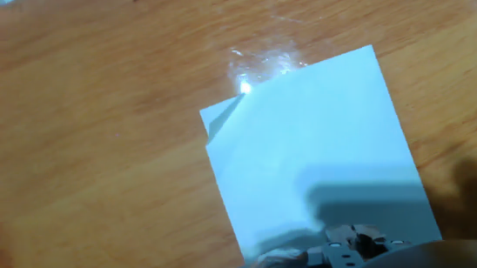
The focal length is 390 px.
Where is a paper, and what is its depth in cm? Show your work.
Location: (312, 163)
Edges: (225, 206), (405, 141)
Size in the image = √((405 - 225)² + (206 - 141)²) = 191 px
Real size ≈ 15.1 cm
Distance from the camera = focal length × real size / size in the image = 390 × 15.1 / 191 = 30.8 cm
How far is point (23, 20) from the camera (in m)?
0.31
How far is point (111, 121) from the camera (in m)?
0.31
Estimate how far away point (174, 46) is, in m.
0.31
